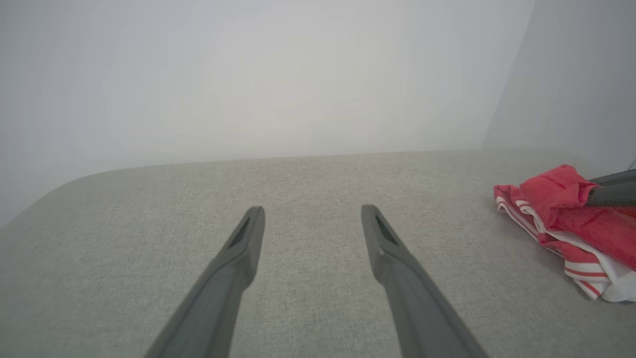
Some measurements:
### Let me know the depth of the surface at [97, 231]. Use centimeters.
Looks like 27 centimeters.

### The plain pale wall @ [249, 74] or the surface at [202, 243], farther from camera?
The plain pale wall @ [249, 74] lies farther out.

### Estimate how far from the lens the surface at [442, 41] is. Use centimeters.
Around 56 centimeters.

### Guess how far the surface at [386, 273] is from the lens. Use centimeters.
It's about 8 centimeters away.

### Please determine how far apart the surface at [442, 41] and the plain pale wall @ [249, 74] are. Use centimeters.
Looks like 44 centimeters.

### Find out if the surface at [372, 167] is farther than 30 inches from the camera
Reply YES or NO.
NO

